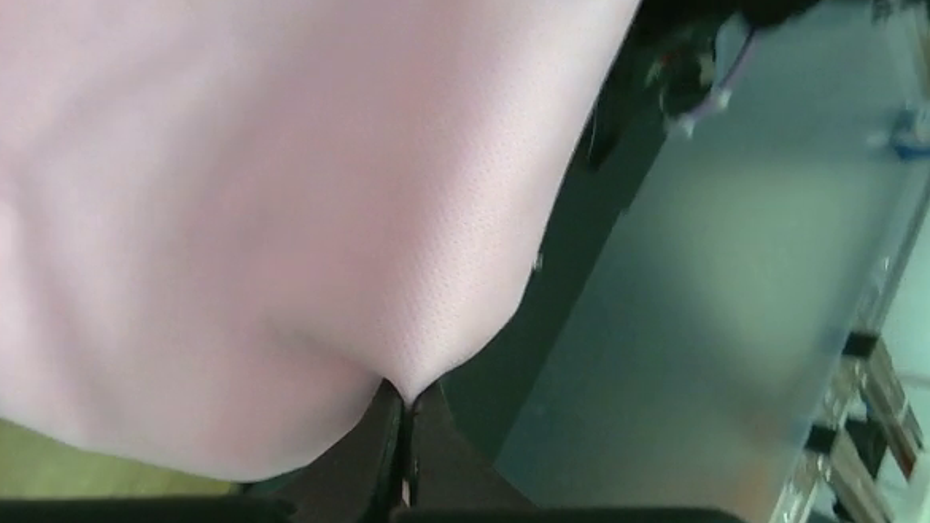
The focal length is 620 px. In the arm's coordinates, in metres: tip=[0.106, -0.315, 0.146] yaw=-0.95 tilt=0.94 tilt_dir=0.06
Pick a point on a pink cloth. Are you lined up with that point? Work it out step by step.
Pink cloth: at (245, 161)
Where the gripper would land if it went straight down: (235, 326)
Gap right in the image ≈ -0.012 m
Gap up in the image ≈ 0.060 m
Image right, in the arm's axes = (cos(yaw), sin(yaw)) = (cos(-0.95), sin(-0.95)) = (0.582, -0.813)
Image up, in the arm's axes = (-sin(yaw), cos(yaw)) = (0.813, 0.582)
Move = gap right × image right + gap up × image up = -0.012 × (0.582, -0.813) + 0.060 × (0.813, 0.582) = (0.042, 0.045) m
New position = tip + move = (0.106, -0.315) + (0.042, 0.045) = (0.148, -0.270) m
Distance to move = √(0.042² + 0.045²) = 0.062 m
Lined up (within 0.02 m)? 0.062 ≥ 0.02, so no
